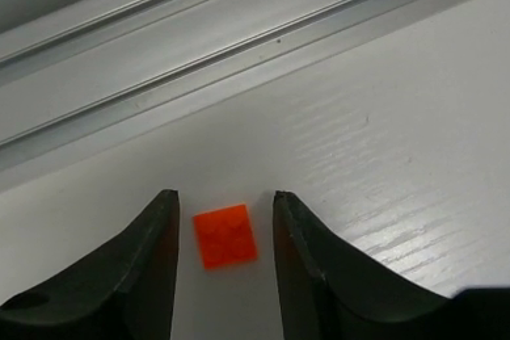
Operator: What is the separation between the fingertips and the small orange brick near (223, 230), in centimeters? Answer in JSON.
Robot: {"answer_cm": 0.8}
